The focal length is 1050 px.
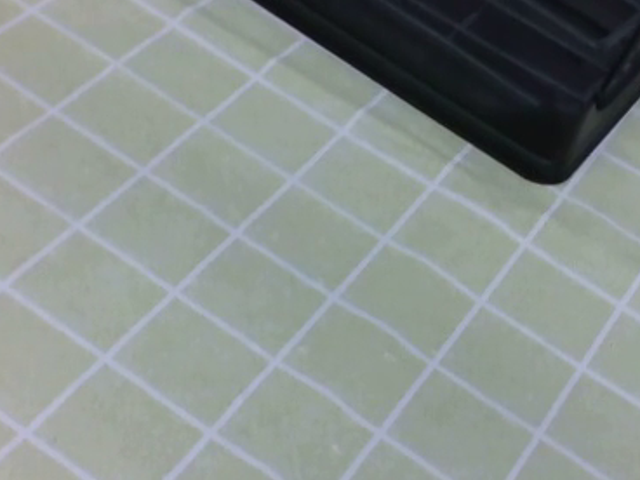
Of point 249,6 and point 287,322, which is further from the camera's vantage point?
point 249,6

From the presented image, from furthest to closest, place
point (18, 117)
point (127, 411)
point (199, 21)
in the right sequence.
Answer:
point (199, 21) > point (18, 117) > point (127, 411)

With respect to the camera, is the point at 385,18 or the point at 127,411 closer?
the point at 127,411

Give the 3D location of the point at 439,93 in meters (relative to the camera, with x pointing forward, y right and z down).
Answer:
(0.487, 0.054, -0.067)

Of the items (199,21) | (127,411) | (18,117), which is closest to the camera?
(127,411)

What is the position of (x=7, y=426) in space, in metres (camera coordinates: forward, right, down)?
(0.357, -0.106, 0.063)

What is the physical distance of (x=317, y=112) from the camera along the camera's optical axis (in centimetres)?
48.2

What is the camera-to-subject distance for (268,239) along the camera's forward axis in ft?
1.410

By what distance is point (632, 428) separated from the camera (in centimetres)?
40.6

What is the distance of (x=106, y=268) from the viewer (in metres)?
0.405

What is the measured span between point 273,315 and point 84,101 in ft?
0.428

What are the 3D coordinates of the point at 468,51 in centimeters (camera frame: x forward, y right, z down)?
(47.7, 6.6, -8.4)

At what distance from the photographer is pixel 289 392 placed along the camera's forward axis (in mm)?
386

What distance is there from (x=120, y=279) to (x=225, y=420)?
0.233 ft

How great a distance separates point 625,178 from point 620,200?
16 mm

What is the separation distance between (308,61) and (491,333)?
16.3 cm

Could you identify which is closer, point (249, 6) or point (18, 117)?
point (18, 117)

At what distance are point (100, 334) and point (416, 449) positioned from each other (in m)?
0.123

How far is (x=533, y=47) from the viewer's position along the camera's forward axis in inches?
19.23

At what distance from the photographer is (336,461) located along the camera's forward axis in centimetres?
37.1

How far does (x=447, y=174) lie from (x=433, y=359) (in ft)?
0.331

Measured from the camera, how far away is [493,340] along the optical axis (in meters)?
0.420

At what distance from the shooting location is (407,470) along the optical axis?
0.375m
